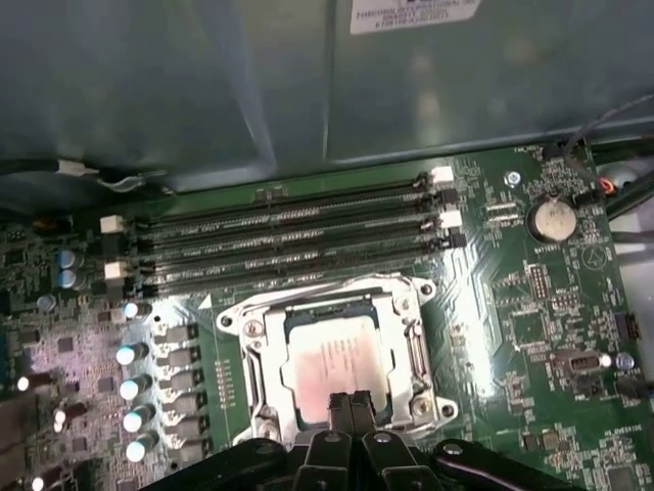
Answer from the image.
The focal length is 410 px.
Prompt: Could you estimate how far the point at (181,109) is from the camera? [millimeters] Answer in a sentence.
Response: From the lens, the point at (181,109) is about 127 millimeters away.

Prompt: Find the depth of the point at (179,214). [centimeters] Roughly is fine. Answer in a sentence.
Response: Relative to the camera, the point at (179,214) sits at a depth of 19 centimeters.

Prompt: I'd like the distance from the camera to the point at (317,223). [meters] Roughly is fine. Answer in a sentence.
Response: Relative to the camera, the point at (317,223) sits at a depth of 0.19 meters.

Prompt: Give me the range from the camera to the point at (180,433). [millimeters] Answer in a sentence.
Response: The estimated depth of the point at (180,433) from the camera is 178 millimeters.

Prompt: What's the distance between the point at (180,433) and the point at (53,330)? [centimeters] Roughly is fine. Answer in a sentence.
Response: Taking depth into account, the point at (180,433) and the point at (53,330) are 8 centimeters apart.

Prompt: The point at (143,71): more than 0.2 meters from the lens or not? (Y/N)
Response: N.

